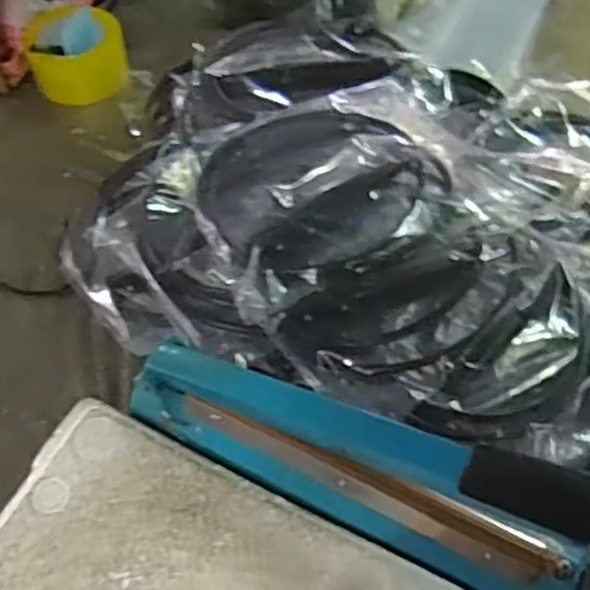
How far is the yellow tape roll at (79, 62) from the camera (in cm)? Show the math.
Edge pixels: (24, 56), (128, 56)
Actual size ≈ 13.1 cm
Size in the image = 128 − 24 = 104 px
Focal length ≈ 730 px
Distance = focal length × actual size / size in the image = 730 × 13.1 / 104 = 92.0 cm
